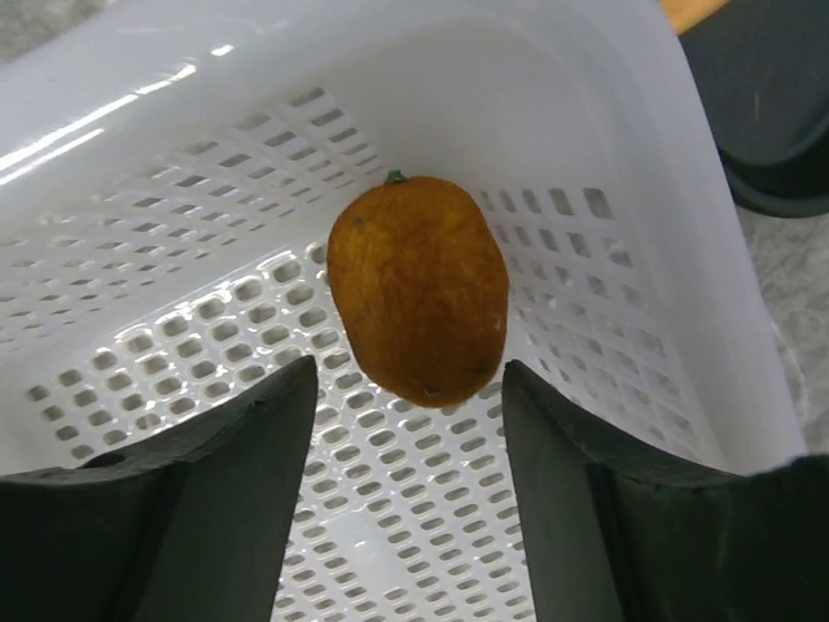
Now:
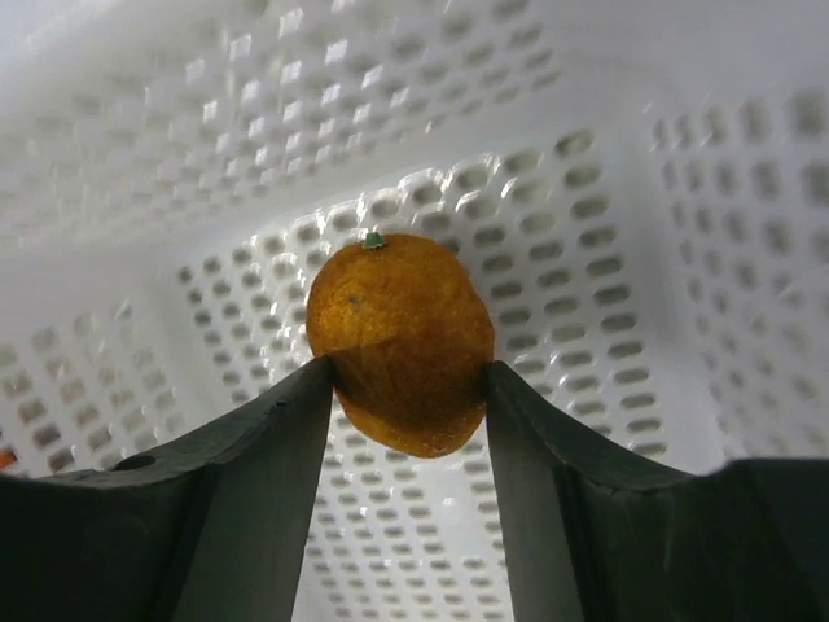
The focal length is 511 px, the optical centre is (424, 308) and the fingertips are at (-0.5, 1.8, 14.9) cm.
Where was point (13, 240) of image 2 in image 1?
out of view
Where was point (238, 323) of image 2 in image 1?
[111, 428]
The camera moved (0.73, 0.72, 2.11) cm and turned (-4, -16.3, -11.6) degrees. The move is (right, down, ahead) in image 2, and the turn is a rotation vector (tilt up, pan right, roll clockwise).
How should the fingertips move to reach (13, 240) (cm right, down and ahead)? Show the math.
In image 1: out of view, so can't triangulate
Depth ≈ 14.2 cm
Right of the camera ≈ -11.6 cm
Down from the camera ≈ -1.9 cm
Offset = (right, down, depth) − fingertips = (-11.6, -1.9, 14.2) − (-0.5, 1.8, 14.9) = (-11.1, -3.7, -0.7) cm
Would the fingertips close on that exact spot? no
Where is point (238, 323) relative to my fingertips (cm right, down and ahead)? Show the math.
In image 1: (111, 428)
Lens distortion: small, but the point shifts too little to triangulate reliably
Depth ≈ 20.6 cm
Right of the camera = (x − centre x) × depth / focal length = (238 − 424) × 20.6 / 511 = -7.5 cm
Down from the camera = (y − centre y) × depth / focal length = (323 − 308) × 20.6 / 511 = 0.6 cm
Offset = (right, down, depth) − fingertips = (-7.5, 0.6, 20.6) − (-0.5, 1.8, 14.9) = (-7.0, -1.2, 5.7) cm
Would the fingertips close on that exact spot? no
